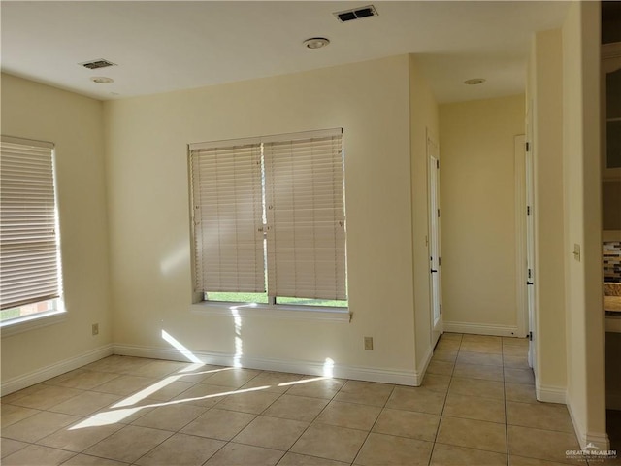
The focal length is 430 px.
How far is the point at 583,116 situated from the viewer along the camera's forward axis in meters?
2.40

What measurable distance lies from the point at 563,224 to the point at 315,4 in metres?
2.25

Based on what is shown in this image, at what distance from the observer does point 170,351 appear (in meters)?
4.41

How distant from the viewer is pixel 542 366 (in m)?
3.16

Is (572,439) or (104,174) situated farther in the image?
(104,174)

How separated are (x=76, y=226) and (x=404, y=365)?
11.2 ft

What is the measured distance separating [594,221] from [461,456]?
155 cm

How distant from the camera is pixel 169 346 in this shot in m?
4.42

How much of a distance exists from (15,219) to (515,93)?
5.13 meters

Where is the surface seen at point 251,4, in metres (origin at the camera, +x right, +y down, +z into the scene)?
(-0.35, -1.35, 2.53)

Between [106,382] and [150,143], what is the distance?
235 cm

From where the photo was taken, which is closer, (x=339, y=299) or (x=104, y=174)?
(x=339, y=299)

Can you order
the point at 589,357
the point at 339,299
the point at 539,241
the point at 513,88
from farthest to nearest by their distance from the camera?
1. the point at 513,88
2. the point at 339,299
3. the point at 539,241
4. the point at 589,357

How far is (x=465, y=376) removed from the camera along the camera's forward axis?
3754mm

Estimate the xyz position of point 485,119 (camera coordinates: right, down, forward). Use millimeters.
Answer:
(2017, -1302, 4938)

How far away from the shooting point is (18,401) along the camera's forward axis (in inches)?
138

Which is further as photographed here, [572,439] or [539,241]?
[539,241]

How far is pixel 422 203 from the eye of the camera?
4.00 m

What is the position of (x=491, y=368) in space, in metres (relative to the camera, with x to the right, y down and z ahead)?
(1.65, 1.24, 3.92)

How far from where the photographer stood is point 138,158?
176 inches

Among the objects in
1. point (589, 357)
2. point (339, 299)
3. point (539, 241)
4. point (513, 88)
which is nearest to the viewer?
point (589, 357)

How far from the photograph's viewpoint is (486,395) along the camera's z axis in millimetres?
3344

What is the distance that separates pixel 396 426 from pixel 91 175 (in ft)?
12.4
